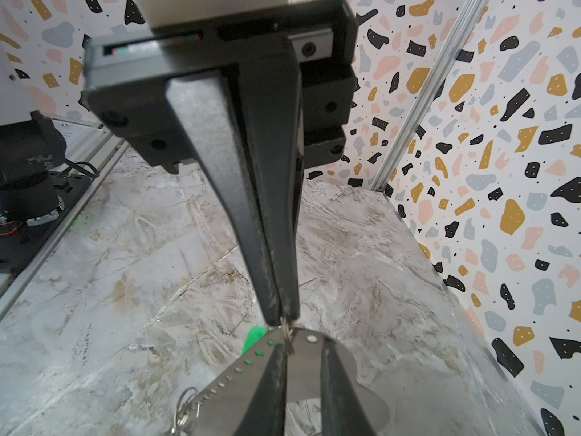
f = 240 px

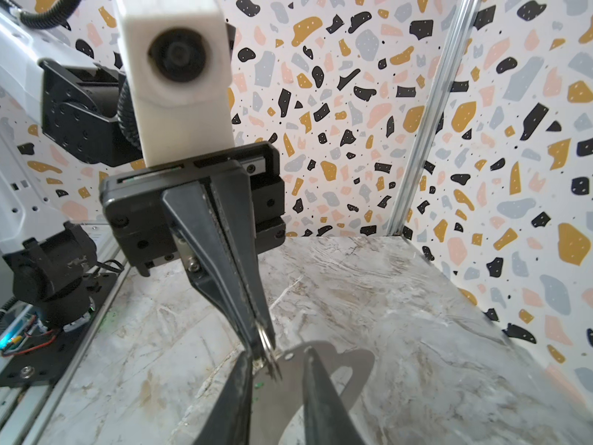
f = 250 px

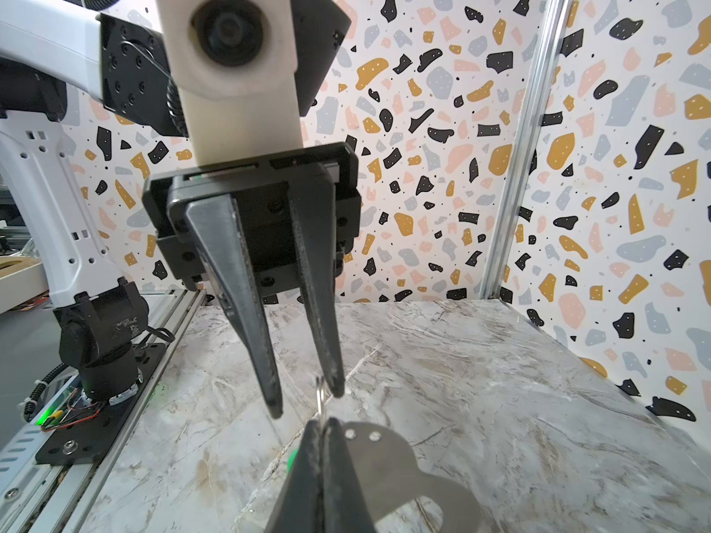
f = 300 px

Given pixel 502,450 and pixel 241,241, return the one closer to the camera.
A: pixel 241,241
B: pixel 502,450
A
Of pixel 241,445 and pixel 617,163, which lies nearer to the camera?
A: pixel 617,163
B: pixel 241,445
B
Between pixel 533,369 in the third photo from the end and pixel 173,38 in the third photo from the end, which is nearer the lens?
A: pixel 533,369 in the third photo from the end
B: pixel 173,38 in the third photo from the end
B
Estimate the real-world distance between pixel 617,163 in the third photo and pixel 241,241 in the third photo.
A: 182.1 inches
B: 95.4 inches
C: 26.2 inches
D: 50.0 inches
C
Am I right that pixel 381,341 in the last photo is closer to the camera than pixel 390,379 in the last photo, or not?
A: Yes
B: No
B
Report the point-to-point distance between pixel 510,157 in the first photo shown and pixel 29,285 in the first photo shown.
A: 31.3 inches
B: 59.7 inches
A
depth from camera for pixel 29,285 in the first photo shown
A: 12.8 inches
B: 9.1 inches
A
